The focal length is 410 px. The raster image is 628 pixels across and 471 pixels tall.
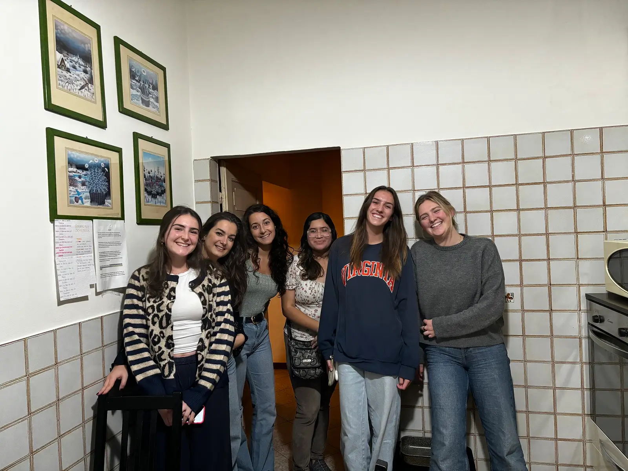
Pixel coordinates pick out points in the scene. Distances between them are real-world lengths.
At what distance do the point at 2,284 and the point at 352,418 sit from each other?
1.53 m

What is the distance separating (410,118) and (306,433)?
1875 mm

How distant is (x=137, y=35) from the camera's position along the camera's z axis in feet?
7.02

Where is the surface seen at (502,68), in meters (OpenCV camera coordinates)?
(1.06, -0.94, 2.30)

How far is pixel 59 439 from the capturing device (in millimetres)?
1521

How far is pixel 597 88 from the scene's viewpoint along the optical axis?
220cm

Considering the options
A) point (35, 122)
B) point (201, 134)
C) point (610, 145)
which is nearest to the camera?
point (35, 122)

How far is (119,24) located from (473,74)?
6.18ft

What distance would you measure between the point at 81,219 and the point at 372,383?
4.82 feet

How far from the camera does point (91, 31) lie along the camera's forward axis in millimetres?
1771

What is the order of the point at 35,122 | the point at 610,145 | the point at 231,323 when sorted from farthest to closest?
the point at 610,145
the point at 231,323
the point at 35,122

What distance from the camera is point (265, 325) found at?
2.34 metres

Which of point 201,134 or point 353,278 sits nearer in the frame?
point 353,278

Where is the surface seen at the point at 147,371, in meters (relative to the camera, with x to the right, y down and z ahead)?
(-0.66, 0.54, 1.62)

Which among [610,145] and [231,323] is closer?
[231,323]

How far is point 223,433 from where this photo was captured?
1.79m

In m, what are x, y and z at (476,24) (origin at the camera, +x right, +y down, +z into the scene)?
(0.93, -1.20, 2.33)

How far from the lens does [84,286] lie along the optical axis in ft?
5.45

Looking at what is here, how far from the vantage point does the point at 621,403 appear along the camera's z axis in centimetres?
190

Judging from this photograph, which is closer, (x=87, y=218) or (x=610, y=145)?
(x=87, y=218)

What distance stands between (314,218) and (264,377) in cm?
91

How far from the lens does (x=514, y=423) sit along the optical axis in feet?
6.46

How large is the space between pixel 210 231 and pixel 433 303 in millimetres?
1176
